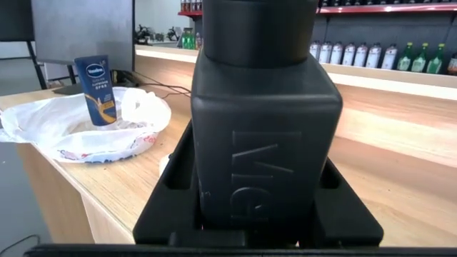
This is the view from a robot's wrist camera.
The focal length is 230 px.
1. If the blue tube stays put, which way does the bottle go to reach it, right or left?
Left
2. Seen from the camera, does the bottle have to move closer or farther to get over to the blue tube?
Closer
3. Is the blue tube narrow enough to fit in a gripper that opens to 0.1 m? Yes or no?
Yes
